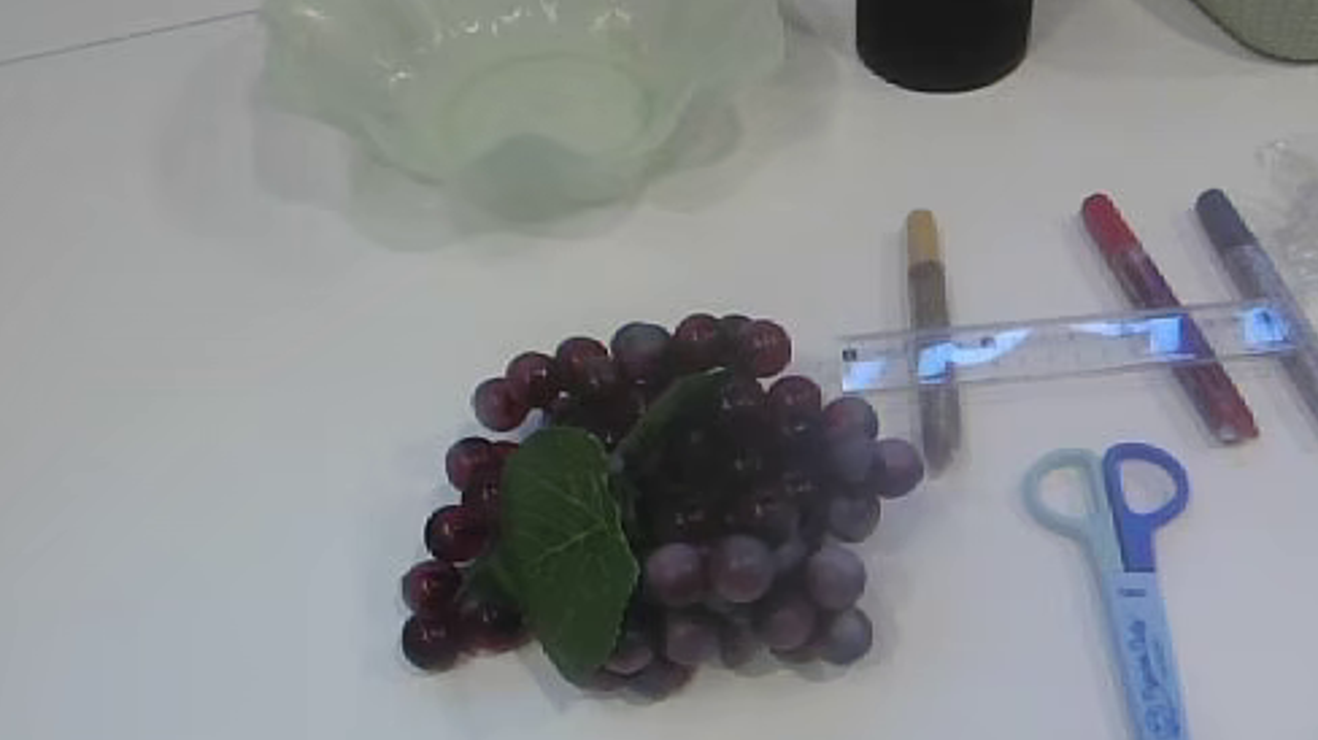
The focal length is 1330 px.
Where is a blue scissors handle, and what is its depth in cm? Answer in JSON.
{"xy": [1135, 527], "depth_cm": 43.3}
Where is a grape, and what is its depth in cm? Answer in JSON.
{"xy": [744, 568], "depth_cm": 36.5}
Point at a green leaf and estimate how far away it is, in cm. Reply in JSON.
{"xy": [565, 544], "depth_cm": 38.2}
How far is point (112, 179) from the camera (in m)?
0.576
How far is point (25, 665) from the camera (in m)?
0.423
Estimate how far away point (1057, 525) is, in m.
0.442
